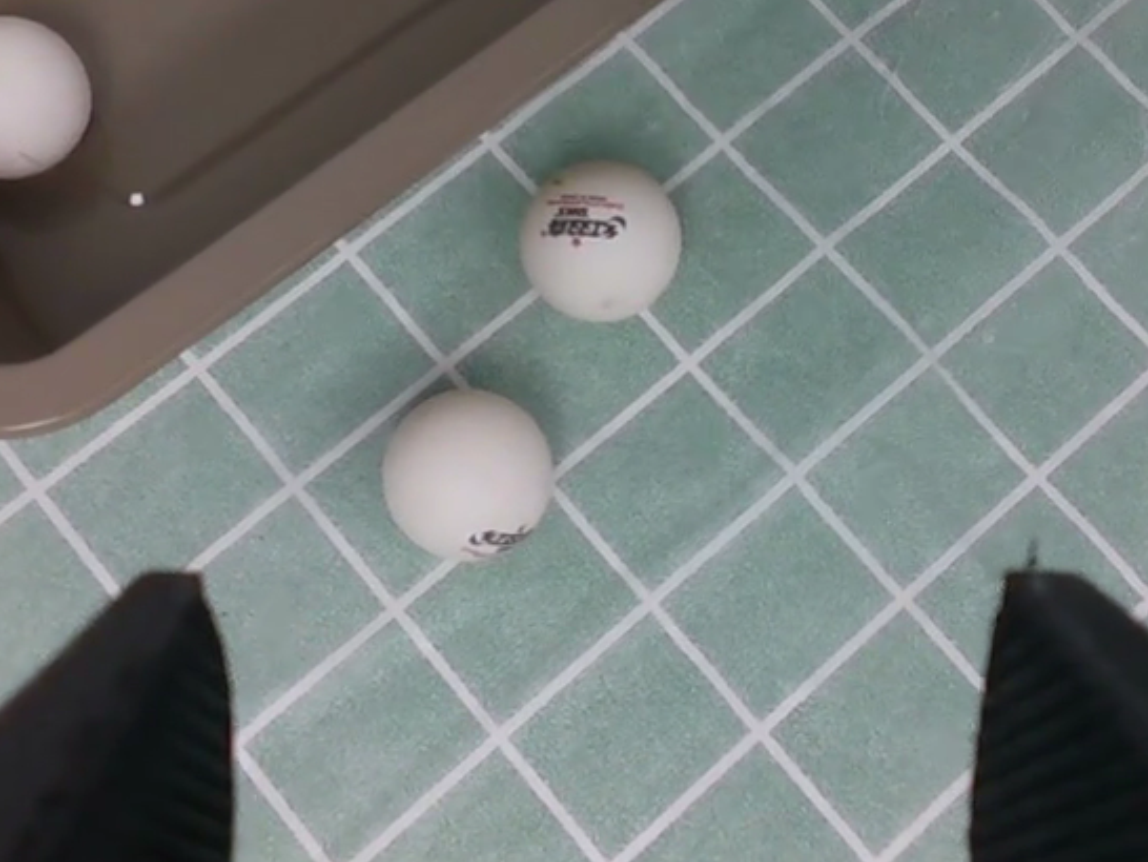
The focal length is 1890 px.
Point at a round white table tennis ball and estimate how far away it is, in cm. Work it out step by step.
Pixel: (469, 482)
Endpoints: (406, 535), (527, 414)
Size in pixels = √((527 − 406)² + (535 − 414)²) = 171 px
Actual size ≈ 3.9 cm
Distance from the camera = focal length × actual size / size in pixels = 1890 × 3.9 / 171 = 43.1 cm
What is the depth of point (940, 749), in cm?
45.1
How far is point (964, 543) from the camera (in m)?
0.469
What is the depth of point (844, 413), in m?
0.479
